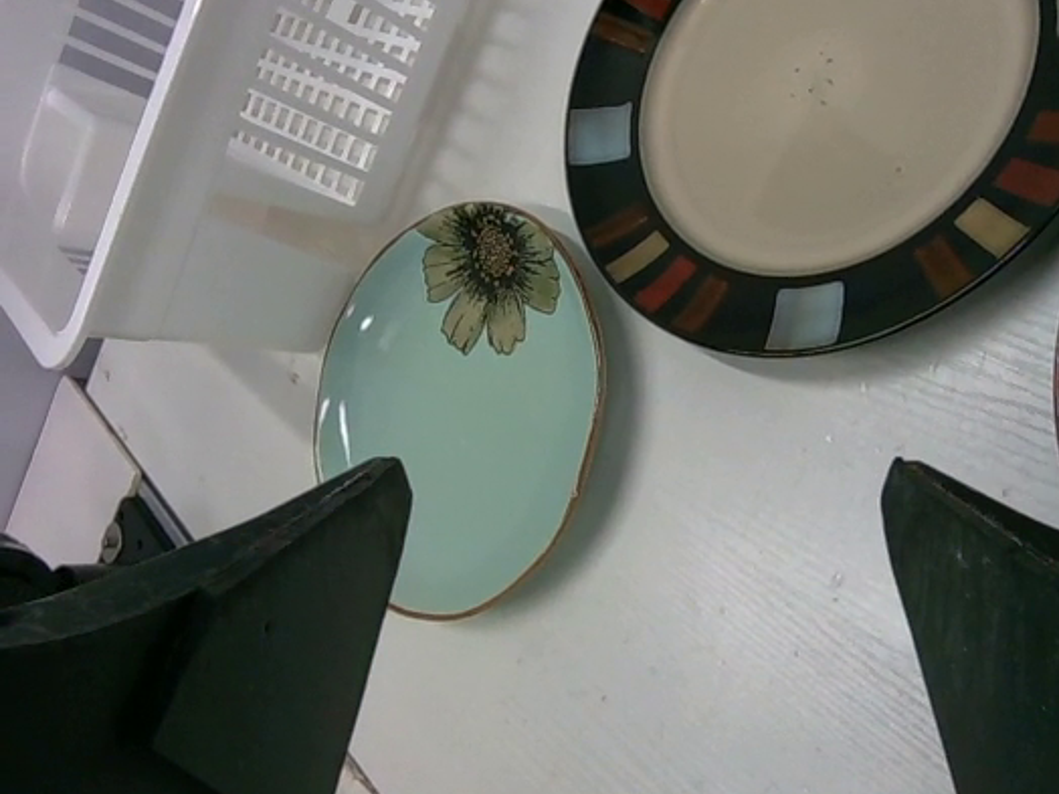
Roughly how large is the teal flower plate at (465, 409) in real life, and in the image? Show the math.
Physical size ≈ 19.3 cm
Edges: (415, 617), (497, 205)
Size in pixels = sqrt((497 - 415)^2 + (617 - 205)^2) = 420 px
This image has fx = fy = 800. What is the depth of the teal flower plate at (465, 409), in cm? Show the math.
Distance = focal length * physical size / size in pixels = 800 * 19.3 / 420 = 36.8 cm
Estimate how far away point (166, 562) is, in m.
0.09
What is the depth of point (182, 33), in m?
0.32
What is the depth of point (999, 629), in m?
0.10
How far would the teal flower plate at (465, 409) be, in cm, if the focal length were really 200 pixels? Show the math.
Distance = focal length * physical size / size in pixels = 200 * 19.3 / 420 = 9.2 cm
